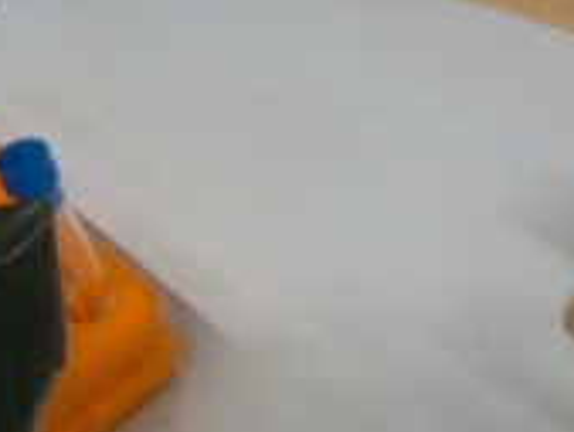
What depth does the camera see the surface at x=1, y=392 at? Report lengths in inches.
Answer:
It's 3.0in away.
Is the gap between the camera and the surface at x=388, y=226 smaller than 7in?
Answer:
No.
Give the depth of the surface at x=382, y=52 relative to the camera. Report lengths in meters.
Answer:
It's about 0.415m away.
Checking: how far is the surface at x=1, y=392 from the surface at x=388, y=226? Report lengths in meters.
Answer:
My estimate is 0.257m.
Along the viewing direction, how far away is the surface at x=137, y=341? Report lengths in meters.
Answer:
Maybe 0.251m.
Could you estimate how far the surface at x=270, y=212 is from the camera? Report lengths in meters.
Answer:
Roughly 0.341m from the viewpoint.
